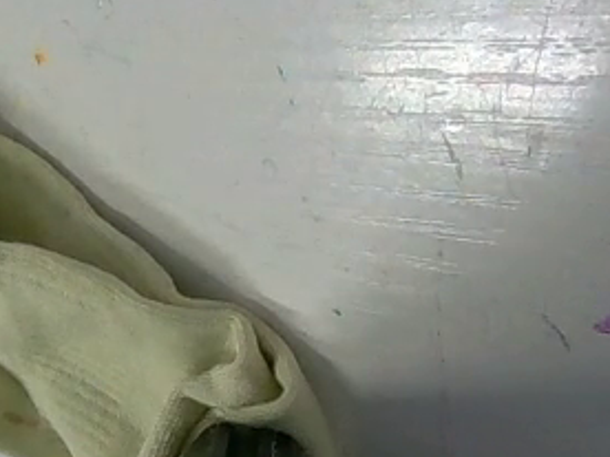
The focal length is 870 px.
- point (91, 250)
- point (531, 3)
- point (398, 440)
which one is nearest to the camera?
point (531, 3)

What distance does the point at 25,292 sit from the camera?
0.504 feet

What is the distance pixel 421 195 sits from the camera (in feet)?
0.354

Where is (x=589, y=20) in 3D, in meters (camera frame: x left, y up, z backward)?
(-0.027, 0.020, -0.086)

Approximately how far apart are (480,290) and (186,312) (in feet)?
0.175

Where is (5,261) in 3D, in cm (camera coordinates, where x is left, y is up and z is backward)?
(5.3, -0.6, -15.2)

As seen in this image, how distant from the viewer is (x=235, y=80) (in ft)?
0.389

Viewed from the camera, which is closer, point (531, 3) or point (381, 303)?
point (531, 3)

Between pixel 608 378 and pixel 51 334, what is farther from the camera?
pixel 51 334

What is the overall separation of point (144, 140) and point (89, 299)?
31mm

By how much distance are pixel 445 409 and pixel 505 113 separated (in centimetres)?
4.6

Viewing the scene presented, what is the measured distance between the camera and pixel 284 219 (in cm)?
12.5

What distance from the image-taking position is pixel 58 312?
0.154m

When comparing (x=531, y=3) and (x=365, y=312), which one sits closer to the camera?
(x=531, y=3)

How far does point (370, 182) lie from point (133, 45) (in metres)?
0.042

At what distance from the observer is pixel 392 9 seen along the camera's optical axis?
9.9 centimetres

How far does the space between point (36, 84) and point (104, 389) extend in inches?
2.25

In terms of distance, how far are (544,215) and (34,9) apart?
0.281 feet

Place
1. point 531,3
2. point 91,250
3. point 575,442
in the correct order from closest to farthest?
point 531,3, point 575,442, point 91,250

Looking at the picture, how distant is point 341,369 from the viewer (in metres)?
0.132

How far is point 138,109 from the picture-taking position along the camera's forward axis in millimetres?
134

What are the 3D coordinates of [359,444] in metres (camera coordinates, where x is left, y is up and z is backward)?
(-0.009, -0.035, -0.138)

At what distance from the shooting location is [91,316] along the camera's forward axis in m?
0.151
